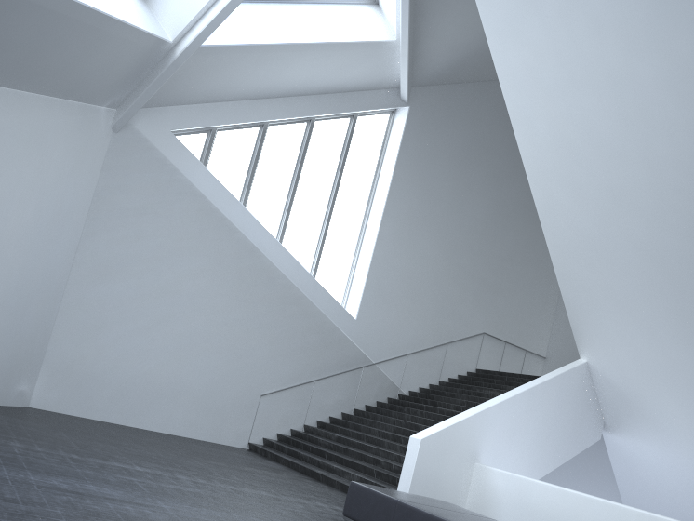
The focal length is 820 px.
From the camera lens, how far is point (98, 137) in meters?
15.8

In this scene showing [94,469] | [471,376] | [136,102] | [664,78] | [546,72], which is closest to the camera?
[94,469]

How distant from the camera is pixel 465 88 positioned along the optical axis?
2354 cm

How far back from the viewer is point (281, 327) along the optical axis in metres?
19.4

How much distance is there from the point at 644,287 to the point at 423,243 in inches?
360

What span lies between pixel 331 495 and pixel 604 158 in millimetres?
6941

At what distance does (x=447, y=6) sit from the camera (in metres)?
18.6

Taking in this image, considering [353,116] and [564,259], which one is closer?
[564,259]

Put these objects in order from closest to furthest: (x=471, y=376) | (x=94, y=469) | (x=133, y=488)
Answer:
(x=133, y=488)
(x=94, y=469)
(x=471, y=376)

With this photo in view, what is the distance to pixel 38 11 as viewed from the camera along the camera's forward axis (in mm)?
11211

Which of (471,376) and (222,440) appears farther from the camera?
(471,376)

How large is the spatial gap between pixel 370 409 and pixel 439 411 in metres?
2.17

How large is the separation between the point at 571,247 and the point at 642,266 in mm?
1874

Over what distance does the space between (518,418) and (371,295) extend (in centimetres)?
679

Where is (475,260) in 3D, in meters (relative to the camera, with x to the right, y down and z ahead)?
(3.77, -0.01, 24.15)

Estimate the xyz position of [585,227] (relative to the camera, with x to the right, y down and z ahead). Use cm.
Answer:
(420, -58, 1455)

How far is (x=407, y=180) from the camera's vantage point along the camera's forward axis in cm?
2208

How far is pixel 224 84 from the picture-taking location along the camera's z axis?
17.4 meters

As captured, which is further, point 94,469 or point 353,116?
point 353,116

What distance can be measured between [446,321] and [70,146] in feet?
39.8

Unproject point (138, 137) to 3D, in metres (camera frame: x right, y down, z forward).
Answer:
(-4.22, -2.49, 16.80)

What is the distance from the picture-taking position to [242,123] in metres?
18.5

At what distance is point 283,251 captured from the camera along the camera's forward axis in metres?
19.4
